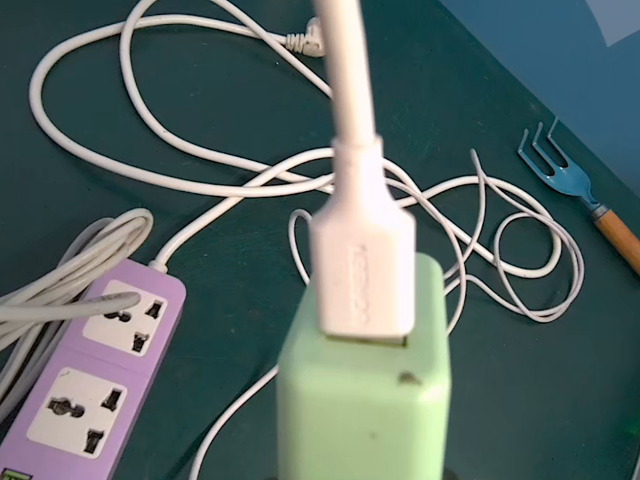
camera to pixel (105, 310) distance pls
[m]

Around 0.263 m.

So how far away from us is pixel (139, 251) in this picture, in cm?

31.6 cm from the camera.

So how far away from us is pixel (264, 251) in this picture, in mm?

The camera is 347 mm from pixel (264, 251).

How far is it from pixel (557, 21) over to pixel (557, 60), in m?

~0.044 m

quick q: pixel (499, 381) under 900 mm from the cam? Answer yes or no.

Yes.

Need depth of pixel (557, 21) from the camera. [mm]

The camera is 545 mm from pixel (557, 21).

